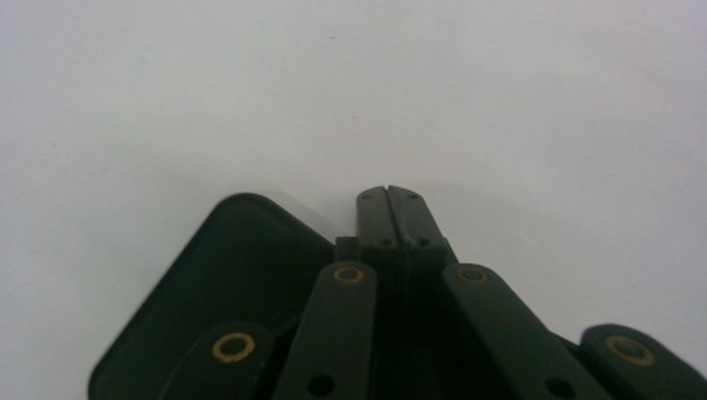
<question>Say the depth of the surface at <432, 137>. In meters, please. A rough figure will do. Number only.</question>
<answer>0.12</answer>
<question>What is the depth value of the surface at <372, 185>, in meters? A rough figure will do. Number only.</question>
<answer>0.12</answer>
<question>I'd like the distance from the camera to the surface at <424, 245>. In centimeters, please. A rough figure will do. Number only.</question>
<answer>8</answer>
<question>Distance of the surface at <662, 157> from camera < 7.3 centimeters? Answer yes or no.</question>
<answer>No</answer>
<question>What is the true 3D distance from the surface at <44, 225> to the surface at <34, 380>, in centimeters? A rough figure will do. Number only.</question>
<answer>5</answer>
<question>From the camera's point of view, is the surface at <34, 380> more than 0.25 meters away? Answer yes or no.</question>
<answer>No</answer>
